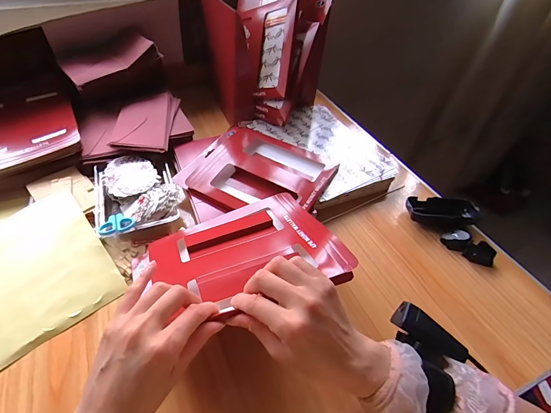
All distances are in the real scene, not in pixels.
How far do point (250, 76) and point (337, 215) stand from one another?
1.070 feet

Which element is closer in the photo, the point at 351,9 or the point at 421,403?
the point at 421,403

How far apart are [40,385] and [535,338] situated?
597 mm

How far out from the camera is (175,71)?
79.8 centimetres

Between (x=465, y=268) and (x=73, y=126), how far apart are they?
699 mm

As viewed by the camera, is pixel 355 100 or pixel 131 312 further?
pixel 355 100

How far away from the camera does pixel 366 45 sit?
156.0 cm

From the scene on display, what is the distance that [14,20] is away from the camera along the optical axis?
57.4cm

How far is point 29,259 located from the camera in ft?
1.365

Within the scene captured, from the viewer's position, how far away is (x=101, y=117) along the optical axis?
2.024ft

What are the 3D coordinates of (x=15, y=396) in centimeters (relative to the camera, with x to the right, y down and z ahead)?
(-28.5, 20.7, 33.8)

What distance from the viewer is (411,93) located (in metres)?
1.531

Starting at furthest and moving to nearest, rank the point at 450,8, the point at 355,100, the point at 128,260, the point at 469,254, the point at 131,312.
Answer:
the point at 355,100
the point at 450,8
the point at 469,254
the point at 128,260
the point at 131,312

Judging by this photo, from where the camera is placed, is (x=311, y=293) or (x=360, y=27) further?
(x=360, y=27)

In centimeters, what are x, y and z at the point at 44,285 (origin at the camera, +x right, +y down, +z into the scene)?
(-30.0, 10.2, 39.7)

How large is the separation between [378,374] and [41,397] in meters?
0.355

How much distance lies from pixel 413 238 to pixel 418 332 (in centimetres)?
21.5

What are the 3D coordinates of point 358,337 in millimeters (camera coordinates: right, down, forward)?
(79, 126, 320)

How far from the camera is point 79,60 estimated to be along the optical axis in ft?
2.062

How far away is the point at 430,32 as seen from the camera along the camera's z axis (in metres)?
1.256

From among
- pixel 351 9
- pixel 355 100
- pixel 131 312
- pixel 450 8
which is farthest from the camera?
pixel 355 100

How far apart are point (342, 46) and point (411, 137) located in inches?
23.75

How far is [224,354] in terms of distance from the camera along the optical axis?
0.387 m
